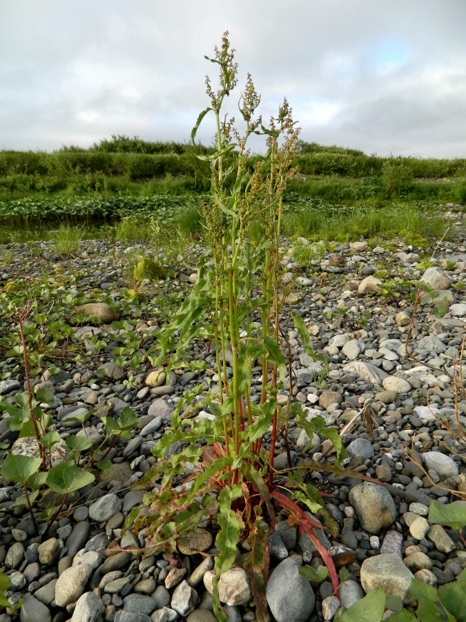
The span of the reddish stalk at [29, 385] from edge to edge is 0.6 cm.
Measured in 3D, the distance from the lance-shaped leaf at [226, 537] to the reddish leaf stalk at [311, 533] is 11.1 cm.
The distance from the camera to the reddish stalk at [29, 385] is 68.9 cm.
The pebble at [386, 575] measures 5.7 cm across.
